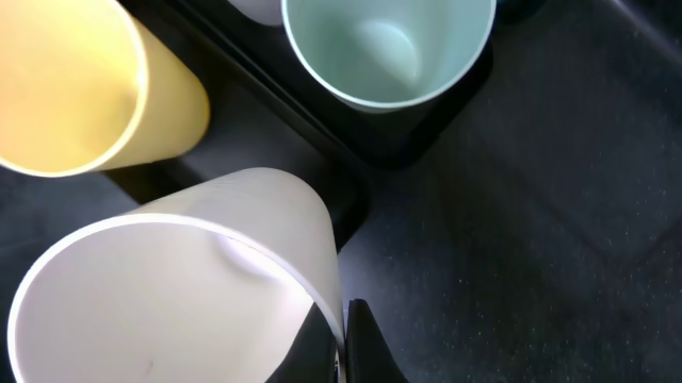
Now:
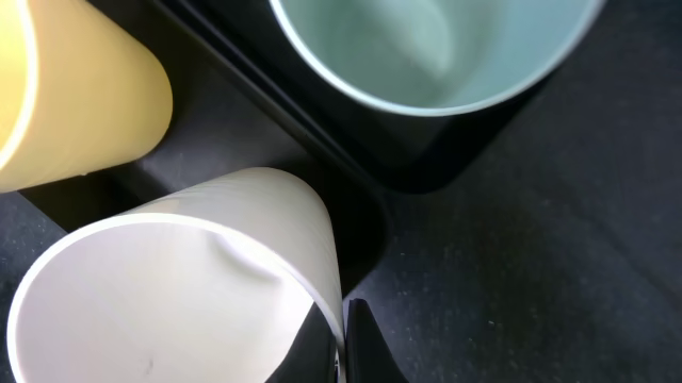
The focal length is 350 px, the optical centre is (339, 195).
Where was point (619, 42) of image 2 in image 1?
[546, 59]
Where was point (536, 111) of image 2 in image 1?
[487, 112]
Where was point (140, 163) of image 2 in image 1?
[183, 158]
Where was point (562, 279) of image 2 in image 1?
[515, 244]
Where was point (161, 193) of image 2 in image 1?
[199, 180]
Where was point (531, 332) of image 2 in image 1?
[493, 288]
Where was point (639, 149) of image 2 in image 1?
[568, 140]
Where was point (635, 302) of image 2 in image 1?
[574, 262]
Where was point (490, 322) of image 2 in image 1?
[460, 280]
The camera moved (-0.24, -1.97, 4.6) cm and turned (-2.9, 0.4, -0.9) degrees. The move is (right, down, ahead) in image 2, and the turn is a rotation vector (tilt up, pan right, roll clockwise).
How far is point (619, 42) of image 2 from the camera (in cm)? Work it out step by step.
In image 1: (546, 59)
Lens distortion: small
Without the rotation = (546, 59) rotated by (2.9, -0.4, 0.9) degrees = (549, 42)
Parallax in x = 549 - 619 = -70 px
Pixels from centre = 549 - 339 = 210 px
Depth = (focal length × move right - pixels from centre × move ahead) / parallax = (350 × (-0.24) - 210 × 4.6) / (-70) = (-84 - 966) / (-70) = -1050 / (-70) = 15.0 cm
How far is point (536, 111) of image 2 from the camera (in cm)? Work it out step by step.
In image 1: (487, 112)
Lens distortion: small
Without the rotation = (487, 112) rotated by (2.9, -0.4, 0.9) degrees = (488, 96)
Parallax in x = 488 - 536 = -48 px
Pixels from centre = 488 - 339 = 149 px
Depth = (focal length × move right - pixels from centre × move ahead) / parallax = (350 × (-0.24) - 149 × 4.6) / (-48) = (-84 - 685.4) / (-48) = -769.4 / (-48) = 16.0 cm
